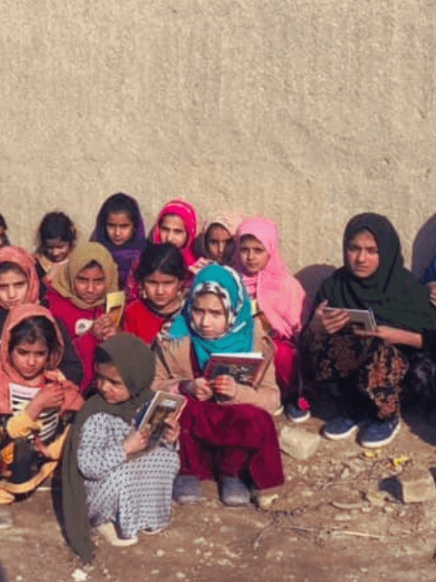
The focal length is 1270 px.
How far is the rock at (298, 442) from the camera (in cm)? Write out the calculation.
Edge pixels: (279, 430), (320, 447)
Real size ≈ 20.4 cm
Apparent size = √((320 − 279)² + (447 − 430)²) = 44 px
Depth = focal length × real size / apparent size = 1270 × 20.4 / 44 = 588.8 cm
